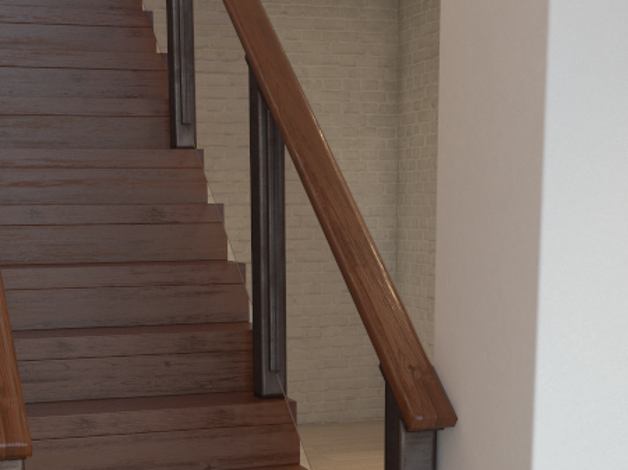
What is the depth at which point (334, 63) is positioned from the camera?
27.4 feet

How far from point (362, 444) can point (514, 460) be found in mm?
655

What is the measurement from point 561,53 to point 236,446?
1.66 metres

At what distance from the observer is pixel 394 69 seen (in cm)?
850

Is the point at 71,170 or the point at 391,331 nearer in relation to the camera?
the point at 391,331

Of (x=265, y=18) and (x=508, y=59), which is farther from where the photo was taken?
(x=265, y=18)

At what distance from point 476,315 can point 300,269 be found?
3.04 feet

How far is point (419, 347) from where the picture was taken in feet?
8.91

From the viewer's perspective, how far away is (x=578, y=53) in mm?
2282

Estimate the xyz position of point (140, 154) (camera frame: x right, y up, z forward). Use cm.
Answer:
(-61, 27, 439)

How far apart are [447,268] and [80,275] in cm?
157

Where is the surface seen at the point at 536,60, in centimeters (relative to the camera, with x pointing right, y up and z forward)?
(40, 30, 230)

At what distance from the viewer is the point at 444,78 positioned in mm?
2654

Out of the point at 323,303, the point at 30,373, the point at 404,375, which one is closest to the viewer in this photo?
the point at 404,375

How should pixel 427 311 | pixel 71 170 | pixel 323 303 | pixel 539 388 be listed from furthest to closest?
pixel 427 311, pixel 71 170, pixel 323 303, pixel 539 388

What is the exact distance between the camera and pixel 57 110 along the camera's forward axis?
454 centimetres

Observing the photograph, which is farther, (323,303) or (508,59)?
(323,303)

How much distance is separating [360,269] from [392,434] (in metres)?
0.43

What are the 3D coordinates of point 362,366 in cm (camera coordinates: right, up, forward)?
(12, -31, 293)

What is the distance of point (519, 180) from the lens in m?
2.35

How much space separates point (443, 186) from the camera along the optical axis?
2.65 m

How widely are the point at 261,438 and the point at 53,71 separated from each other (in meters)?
1.93

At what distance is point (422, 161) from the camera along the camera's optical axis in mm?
8153
